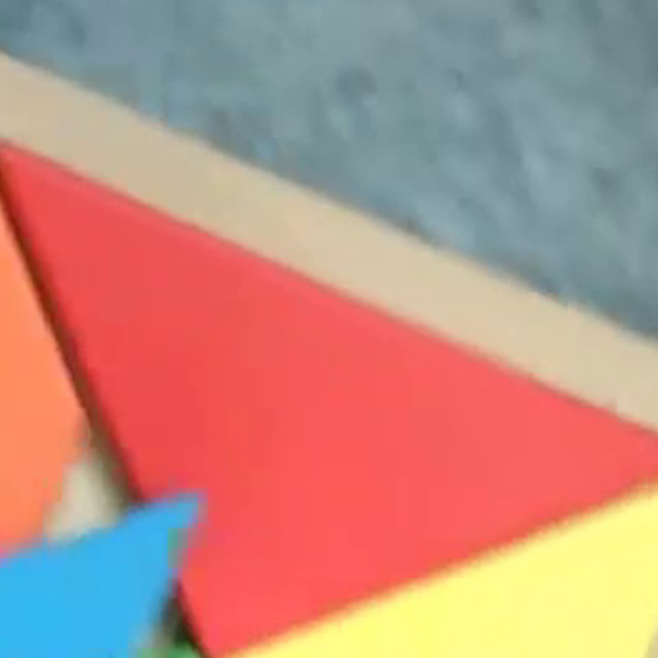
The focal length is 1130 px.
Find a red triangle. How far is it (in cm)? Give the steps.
Position in the image: (359, 451)
Opposite edges: (198, 633), (349, 297)
Span in the image = √((349 - 198)² + (633 - 297)²) = 368 px
True span ≈ 4.6 cm
Distance = focal length · true span / span in the image = 1130 · 4.6 / 368 = 14.1 cm
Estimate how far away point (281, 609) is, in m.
0.143
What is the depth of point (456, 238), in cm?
14.9
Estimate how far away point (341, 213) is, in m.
0.140
